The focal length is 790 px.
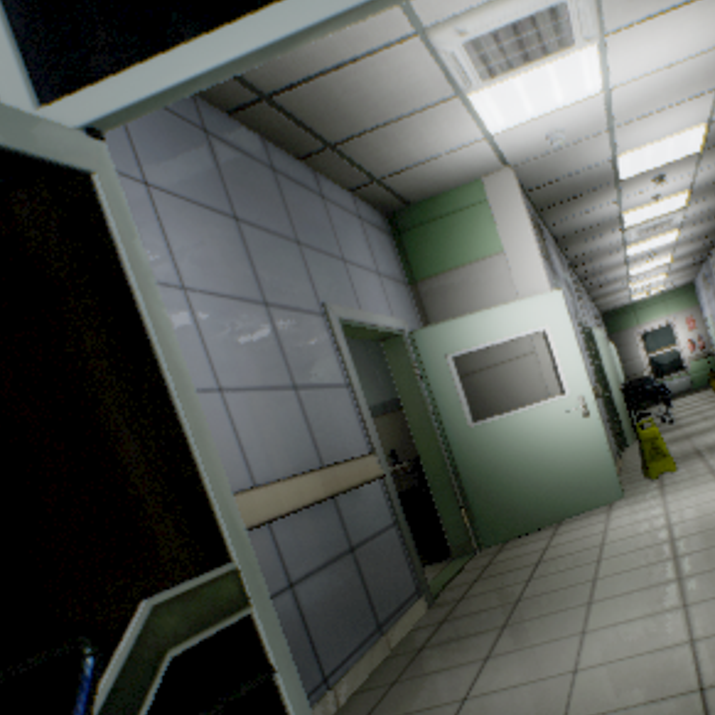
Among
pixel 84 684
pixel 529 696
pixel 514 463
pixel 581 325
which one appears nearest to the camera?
pixel 84 684

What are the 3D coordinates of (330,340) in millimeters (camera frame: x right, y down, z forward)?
(-143, -83, 5461)

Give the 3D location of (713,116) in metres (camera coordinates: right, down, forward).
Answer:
(3.54, -2.38, 7.76)

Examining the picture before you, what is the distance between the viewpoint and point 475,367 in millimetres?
7711

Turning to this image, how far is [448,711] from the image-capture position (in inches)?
121

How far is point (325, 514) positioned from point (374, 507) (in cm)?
75

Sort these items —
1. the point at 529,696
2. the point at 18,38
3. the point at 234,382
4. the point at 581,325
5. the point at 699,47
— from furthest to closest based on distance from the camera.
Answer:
the point at 581,325
the point at 699,47
the point at 234,382
the point at 529,696
the point at 18,38

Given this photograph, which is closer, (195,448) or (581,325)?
(195,448)

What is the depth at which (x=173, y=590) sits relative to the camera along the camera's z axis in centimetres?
169

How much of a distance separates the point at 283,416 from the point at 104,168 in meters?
2.48

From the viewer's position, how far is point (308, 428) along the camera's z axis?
4630 millimetres

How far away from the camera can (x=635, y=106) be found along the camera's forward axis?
272 inches

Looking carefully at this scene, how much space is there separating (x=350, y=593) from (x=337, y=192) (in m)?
3.58

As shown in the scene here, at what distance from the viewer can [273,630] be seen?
1904 millimetres

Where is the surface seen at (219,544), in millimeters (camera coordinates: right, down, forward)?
(-311, 443, 1894)

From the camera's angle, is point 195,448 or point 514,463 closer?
point 195,448

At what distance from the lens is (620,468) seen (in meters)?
9.82

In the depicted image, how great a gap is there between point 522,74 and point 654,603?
12.5 ft

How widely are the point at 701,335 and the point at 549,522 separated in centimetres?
1893

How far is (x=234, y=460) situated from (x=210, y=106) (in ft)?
7.42

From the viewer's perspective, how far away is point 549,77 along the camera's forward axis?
5864 millimetres

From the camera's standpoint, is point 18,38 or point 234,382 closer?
point 18,38

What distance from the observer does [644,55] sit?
5.90m
